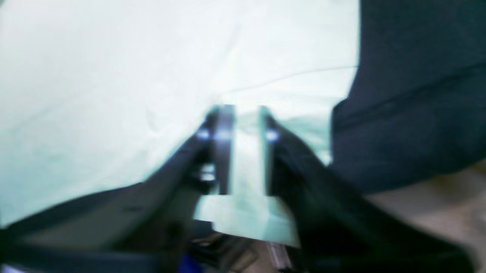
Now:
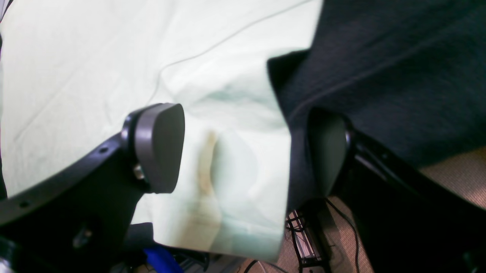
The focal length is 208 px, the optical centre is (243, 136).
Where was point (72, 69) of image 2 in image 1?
[110, 76]
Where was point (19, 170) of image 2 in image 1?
[15, 166]
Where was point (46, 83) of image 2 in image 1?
[71, 84]
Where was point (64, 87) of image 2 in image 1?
[97, 91]
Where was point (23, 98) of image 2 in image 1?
[34, 94]
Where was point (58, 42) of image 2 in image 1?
[94, 48]
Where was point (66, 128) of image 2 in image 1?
[95, 130]
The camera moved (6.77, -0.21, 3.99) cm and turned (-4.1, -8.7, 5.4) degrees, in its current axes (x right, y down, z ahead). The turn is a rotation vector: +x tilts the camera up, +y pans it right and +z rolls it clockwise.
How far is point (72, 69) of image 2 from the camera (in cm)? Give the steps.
Match in image 1: (110, 76)
Lens distortion: small
Corrected for the turn = (110, 76) rotated by (4.1, 8.7, -5.4) degrees = (143, 76)
Parallax in x = 143 - 72 = 71 px
Pixels from centre = 143 - 243 = -100 px
Depth = (focal length * move right - pixels from centre * move ahead) / parallax = (208 * 6.77 - (-100) * 3.99) / 71 = (1408.16 - (-399)) / 71 = 1807.16 / 71 = 25.5 cm
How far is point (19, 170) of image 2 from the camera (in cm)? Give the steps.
Match in image 1: (15, 166)
Lens distortion: too large to triangulate
Depth by eye: about 33.6 cm
